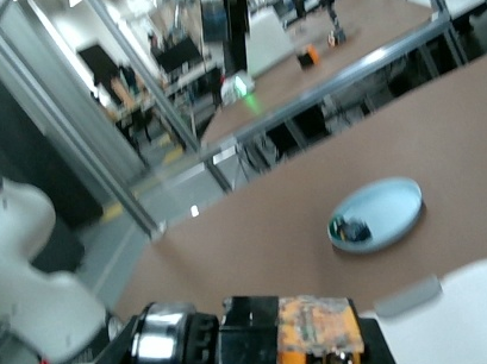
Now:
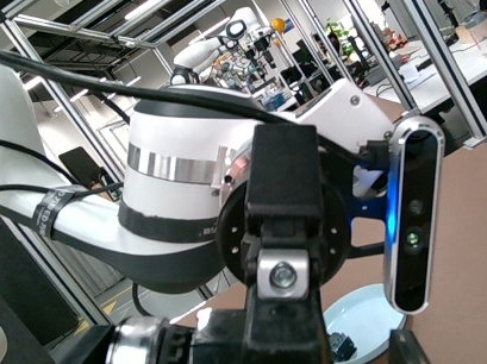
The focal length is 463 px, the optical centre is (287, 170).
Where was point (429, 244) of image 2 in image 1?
moved
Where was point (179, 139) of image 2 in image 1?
moved
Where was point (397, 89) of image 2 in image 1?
out of view
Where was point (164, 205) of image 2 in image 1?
moved
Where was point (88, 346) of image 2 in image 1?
on the gripper
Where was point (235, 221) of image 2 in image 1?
moved
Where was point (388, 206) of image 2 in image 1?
moved
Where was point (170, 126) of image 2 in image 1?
moved
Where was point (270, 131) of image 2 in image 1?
moved
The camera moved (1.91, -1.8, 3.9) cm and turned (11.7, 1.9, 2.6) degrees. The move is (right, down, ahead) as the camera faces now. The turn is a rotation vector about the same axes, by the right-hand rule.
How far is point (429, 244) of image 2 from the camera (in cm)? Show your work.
Match in image 1: it moved, so can't triangulate
Estimated depth ≈ 22.4 cm
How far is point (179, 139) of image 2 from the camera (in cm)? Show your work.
Match in image 1: it moved, so can't triangulate
Estimated depth ≈ 28.0 cm
